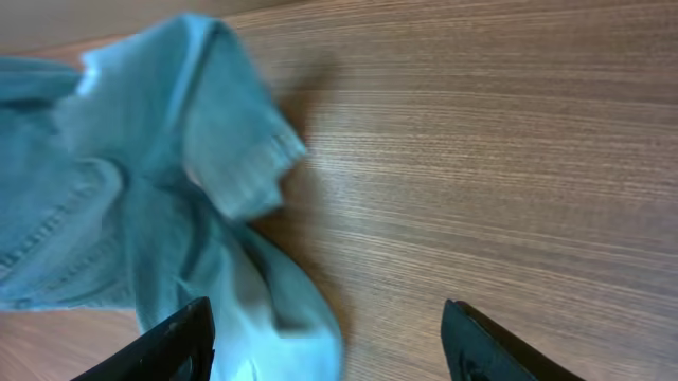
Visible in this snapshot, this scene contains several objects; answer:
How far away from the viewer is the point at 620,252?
0.230 metres

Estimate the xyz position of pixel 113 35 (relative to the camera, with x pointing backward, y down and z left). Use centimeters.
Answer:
(-50.0, -22.6, 32.6)

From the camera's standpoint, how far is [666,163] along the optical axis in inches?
8.81

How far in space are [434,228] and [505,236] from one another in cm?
5.3

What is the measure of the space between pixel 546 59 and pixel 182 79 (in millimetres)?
289

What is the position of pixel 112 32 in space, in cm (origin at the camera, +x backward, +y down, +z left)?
(-48.9, -22.6, 32.1)

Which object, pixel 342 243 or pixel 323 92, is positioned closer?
pixel 342 243

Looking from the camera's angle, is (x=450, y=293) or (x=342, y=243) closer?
(x=450, y=293)

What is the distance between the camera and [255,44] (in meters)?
0.382

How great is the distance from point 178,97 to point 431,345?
0.291 metres

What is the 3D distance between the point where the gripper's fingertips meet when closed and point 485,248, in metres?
0.206

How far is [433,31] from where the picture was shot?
0.297 meters

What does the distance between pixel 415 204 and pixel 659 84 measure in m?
0.183

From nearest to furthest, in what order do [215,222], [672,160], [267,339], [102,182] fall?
[672,160] < [102,182] < [267,339] < [215,222]

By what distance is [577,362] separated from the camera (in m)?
0.234

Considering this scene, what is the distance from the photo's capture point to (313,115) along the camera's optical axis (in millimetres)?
342

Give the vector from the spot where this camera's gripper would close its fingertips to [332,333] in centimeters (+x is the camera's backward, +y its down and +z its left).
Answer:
(-21.3, 9.5, 0.3)

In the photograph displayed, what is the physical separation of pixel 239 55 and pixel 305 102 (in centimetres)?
7.8

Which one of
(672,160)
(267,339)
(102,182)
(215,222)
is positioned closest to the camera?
(672,160)

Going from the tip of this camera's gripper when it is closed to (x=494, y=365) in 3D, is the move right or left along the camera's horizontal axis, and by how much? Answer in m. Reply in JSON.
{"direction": "right", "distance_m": 0.032}

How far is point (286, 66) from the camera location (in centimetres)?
36.2

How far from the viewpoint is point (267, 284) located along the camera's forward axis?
0.322m

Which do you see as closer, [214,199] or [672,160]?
[672,160]

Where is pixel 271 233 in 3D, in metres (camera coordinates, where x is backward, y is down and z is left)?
(-0.351, 0.045, 0.065)

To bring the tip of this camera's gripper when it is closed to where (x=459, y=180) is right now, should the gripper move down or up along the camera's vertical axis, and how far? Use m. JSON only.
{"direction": "up", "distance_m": 0.042}

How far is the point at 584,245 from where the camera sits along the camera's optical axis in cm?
23.8

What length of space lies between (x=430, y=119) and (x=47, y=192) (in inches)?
11.94
